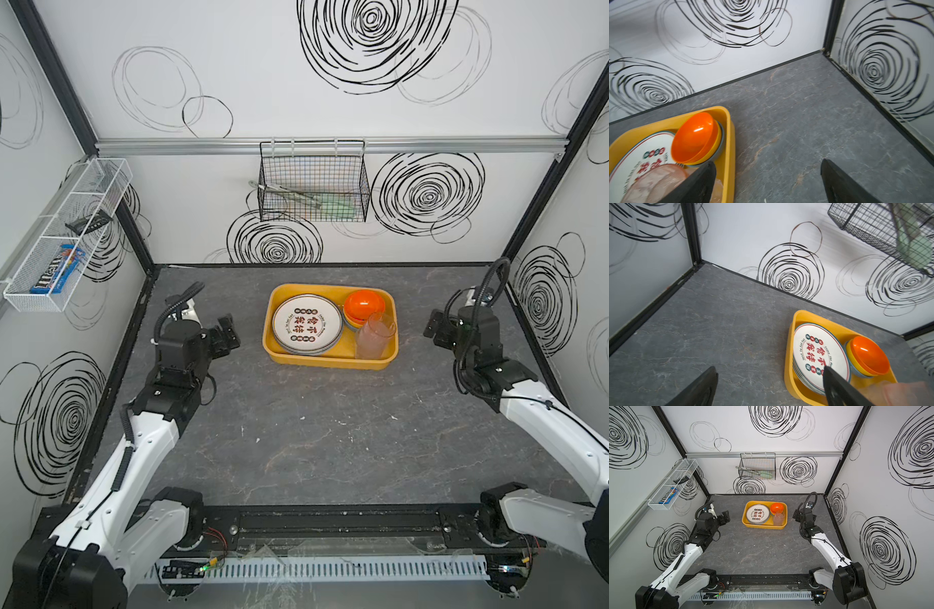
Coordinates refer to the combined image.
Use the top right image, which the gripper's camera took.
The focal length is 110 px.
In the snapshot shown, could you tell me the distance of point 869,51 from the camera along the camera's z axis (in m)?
0.344

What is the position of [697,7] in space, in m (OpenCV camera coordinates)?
(-0.202, -0.252, 0.329)

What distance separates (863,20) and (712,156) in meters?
0.544

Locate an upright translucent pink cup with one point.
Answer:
(661, 179)

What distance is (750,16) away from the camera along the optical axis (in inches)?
14.63

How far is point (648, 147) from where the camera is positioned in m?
0.335

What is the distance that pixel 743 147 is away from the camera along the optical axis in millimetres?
313

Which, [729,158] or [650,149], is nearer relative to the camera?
[729,158]

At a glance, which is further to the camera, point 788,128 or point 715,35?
point 715,35

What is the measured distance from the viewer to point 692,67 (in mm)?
444

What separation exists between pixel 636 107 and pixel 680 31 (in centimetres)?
41.5

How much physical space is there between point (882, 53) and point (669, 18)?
61.0 cm

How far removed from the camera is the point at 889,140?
10.16 inches

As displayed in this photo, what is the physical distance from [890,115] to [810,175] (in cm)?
29.9

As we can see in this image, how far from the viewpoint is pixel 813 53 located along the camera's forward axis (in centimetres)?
49.2

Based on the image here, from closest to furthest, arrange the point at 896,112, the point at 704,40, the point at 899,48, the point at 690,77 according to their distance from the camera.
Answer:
the point at 899,48, the point at 896,112, the point at 704,40, the point at 690,77

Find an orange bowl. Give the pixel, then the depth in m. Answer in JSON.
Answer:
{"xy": [695, 137], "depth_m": 0.289}

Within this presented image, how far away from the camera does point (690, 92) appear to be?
0.516 m

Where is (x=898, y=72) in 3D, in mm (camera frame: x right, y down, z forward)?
(331, -68, 288)
